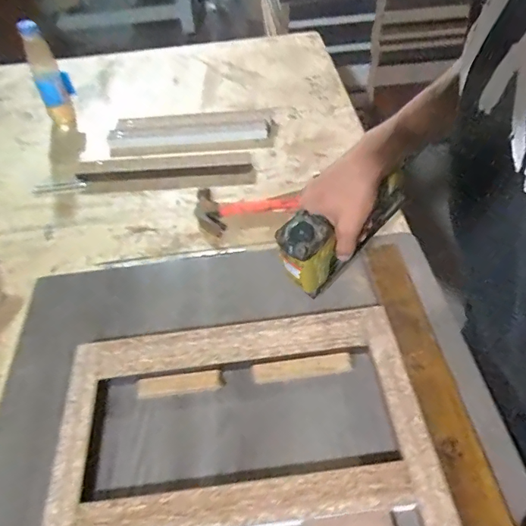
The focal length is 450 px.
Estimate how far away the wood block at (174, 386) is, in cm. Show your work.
Edges: (136, 389), (221, 379)
Physical size: about 9.6 cm
Apparent size = sqrt((221 - 136)^2 + (389 - 379)^2) = 86 px
Depth = focal length * physical size / apparent size = 450 * 9.6 / 86 = 50.2 cm
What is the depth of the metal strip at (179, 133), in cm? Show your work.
Edges: (108, 137), (269, 129)
Physical size: about 31.2 cm
Apparent size = sqrt((269 - 108)^2 + (137 - 129)^2) = 161 px
Depth = focal length * physical size / apparent size = 450 * 31.2 / 161 = 87.2 cm
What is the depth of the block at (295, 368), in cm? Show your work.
Edges: (252, 375), (351, 361)
Physical size: about 11.3 cm
Apparent size = sqrt((351 - 252)^2 + (375 - 361)^2) = 100 px
Depth = focal length * physical size / apparent size = 450 * 11.3 / 100 = 50.9 cm
